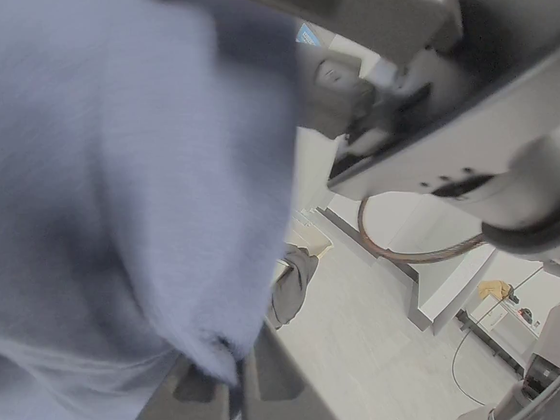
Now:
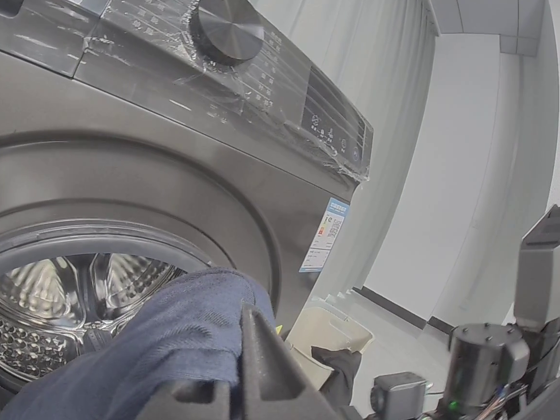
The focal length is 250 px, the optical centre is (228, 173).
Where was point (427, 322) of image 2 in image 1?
[382, 252]
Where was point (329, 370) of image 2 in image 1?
[285, 265]
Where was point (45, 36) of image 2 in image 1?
out of view
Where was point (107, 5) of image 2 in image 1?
out of view
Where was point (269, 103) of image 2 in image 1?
out of view
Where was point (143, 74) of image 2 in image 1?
out of view
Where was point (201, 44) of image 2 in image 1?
out of view
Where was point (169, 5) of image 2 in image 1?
out of view
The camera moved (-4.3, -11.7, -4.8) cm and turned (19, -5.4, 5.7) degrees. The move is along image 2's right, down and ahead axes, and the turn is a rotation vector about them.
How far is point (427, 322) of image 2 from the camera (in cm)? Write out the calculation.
In image 1: (382, 252)
Lens distortion: too large to triangulate
Depth by eye ≈ 159.8 cm
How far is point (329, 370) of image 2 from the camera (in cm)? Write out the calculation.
In image 1: (285, 265)
Lens distortion: too large to triangulate
Depth by eye ≈ 46.3 cm
